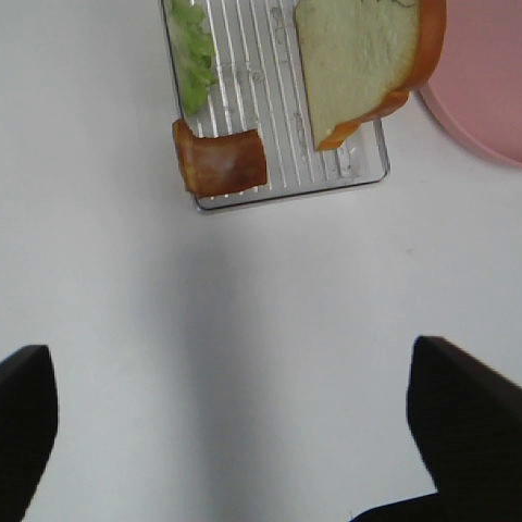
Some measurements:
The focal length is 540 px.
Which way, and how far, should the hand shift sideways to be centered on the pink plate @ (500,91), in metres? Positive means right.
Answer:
+0.217
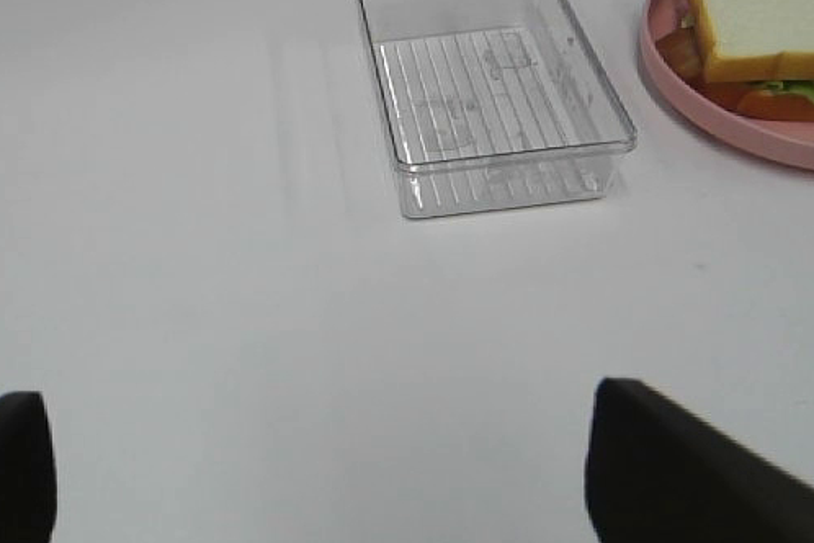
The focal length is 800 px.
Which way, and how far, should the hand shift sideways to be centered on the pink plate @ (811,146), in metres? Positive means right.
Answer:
+0.285
